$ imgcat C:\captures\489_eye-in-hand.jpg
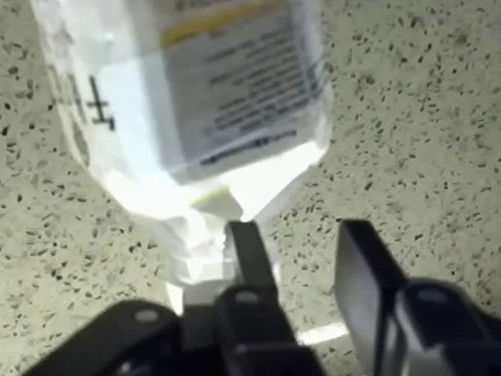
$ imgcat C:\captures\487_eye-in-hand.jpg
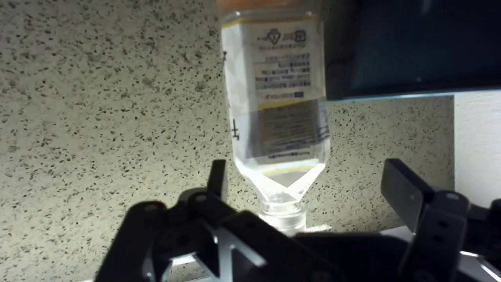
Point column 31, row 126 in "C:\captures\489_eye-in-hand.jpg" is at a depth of 0.252 m.
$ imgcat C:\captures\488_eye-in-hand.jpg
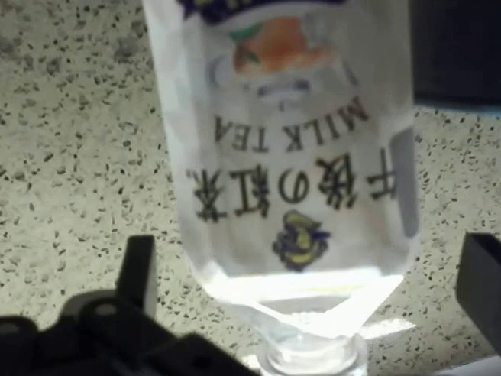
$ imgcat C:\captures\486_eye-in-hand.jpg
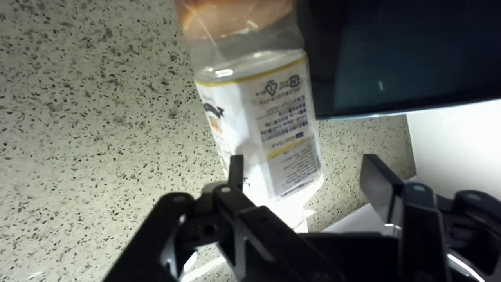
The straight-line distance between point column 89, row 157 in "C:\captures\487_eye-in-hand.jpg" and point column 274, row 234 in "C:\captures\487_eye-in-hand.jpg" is 0.241 m.
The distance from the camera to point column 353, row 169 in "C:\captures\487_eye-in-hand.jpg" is 0.363 m.
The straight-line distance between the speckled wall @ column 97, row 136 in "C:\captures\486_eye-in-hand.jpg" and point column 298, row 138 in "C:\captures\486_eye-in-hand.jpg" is 0.198 m.
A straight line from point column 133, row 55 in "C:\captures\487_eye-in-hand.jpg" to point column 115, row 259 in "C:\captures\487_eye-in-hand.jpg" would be 0.235 m long.
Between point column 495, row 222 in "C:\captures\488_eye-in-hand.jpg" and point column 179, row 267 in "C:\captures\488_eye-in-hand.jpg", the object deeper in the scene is point column 495, row 222 in "C:\captures\488_eye-in-hand.jpg".
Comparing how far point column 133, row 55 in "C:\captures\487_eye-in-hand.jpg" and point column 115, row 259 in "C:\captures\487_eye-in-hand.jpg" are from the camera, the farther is point column 133, row 55 in "C:\captures\487_eye-in-hand.jpg".
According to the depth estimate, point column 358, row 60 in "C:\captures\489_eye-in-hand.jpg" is 0.316 m from the camera.
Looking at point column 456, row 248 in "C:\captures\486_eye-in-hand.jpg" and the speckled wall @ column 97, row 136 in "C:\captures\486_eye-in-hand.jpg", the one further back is the speckled wall @ column 97, row 136 in "C:\captures\486_eye-in-hand.jpg".
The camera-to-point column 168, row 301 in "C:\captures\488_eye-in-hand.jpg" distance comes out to 0.277 m.
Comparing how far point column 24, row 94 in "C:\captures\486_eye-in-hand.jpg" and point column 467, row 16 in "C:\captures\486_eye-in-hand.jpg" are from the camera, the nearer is point column 467, row 16 in "C:\captures\486_eye-in-hand.jpg".
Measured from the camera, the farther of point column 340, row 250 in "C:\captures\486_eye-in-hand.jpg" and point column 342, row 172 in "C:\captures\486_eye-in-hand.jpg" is point column 342, row 172 in "C:\captures\486_eye-in-hand.jpg".
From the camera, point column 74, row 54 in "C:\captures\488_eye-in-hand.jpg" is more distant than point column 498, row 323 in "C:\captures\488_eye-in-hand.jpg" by 0.096 m.
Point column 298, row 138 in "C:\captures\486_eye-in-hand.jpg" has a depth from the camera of 0.153 m.
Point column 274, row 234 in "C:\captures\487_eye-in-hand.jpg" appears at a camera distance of 0.087 m.
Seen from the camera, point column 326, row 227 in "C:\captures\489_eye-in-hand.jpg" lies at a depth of 0.323 m.
